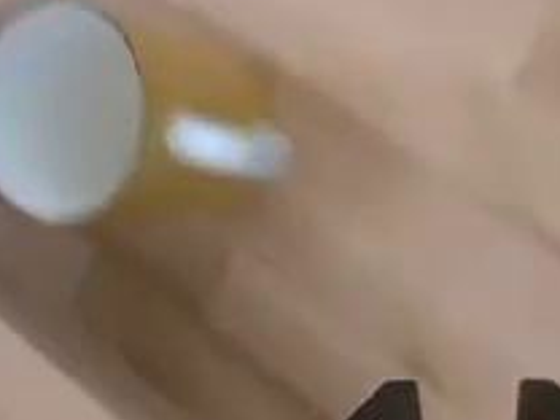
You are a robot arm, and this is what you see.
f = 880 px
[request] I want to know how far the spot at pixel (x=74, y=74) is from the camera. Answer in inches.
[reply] 14.0in.
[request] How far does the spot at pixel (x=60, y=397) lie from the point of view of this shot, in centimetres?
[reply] 32.5cm.
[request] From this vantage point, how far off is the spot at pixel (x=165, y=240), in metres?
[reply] 0.485m.
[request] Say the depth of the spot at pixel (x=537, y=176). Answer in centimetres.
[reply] 38.5cm.
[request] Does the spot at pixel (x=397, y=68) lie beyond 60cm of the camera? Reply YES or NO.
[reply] NO.
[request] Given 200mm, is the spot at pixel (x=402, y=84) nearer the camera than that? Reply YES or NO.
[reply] NO.
